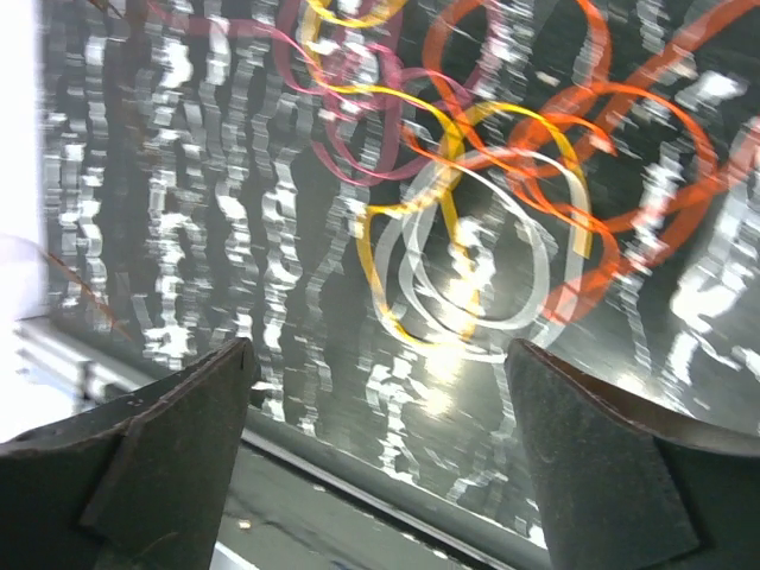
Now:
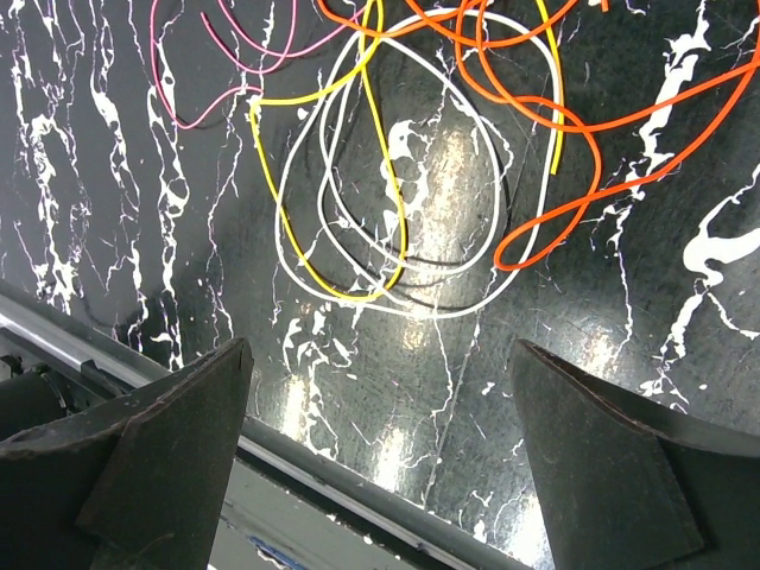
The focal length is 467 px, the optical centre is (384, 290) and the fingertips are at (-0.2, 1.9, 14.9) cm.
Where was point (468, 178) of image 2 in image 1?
[524, 260]
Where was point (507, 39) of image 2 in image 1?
[549, 171]
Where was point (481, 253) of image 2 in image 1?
[534, 312]
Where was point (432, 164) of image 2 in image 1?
[498, 251]
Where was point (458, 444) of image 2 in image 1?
[521, 464]
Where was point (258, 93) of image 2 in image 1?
[365, 201]
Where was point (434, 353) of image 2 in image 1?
[498, 389]
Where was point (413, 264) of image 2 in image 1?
[482, 321]
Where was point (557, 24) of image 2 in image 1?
[583, 163]
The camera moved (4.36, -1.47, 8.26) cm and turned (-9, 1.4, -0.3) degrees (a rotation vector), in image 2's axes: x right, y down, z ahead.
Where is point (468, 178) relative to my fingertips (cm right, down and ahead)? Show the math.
Same point in image 1: (524, 260)
Lens distortion: small
Corrected for the turn = (524, 260) rotated by (9, -1.4, 0.3) degrees = (515, 186)
Parallax in x = 515 - 468 = 47 px
Pixels from centre = 515 - 384 = 131 px
Depth = (focal length * move right - pixels from centre * move ahead) / parallax = (467 * 4.36 - 131 * 8.26) / 47 = (2036.12 - 1082.06) / 47 = 954.06 / 47 = 20.3 cm
Right of the camera = (x - centre x) * depth / focal length = (468 - 384) * 20.3 / 467 = 3.7 cm
Down from the camera = (y - centre y) * depth / focal length = (178 - 290) * 20.3 / 467 = -4.9 cm
Offset = (right, down, depth) - fingertips = (3.7, -4.9, 20.3) - (-0.2, 1.9, 14.9) = (3.9, -6.8, 5.4) cm
Between the fingers? no
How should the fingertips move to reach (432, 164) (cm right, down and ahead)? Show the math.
Same point in image 1: (498, 251)
Lens distortion: small
Corrected for the turn = (498, 251) rotated by (9, -1.4, 0.3) degrees = (489, 177)
Parallax in x = 489 - 432 = 57 px
Pixels from centre = 489 - 384 = 105 px
Depth = (focal length * move right - pixels from centre * move ahead) / parallax = (467 * 4.36 - 105 * 8.26) / 57 = (2036.12 - 867.3) / 57 = 1168.82 / 57 = 20.5 cm
Right of the camera = (x - centre x) * depth / focal length = (432 - 384) * 20.5 / 467 = 2.1 cm
Down from the camera = (y - centre y) * depth / focal length = (164 - 290) * 20.5 / 467 = -5.5 cm
Offset = (right, down, depth) - fingertips = (2.1, -5.5, 20.5) - (-0.2, 1.9, 14.9) = (2.3, -7.4, 5.6) cm
Between the fingers? no
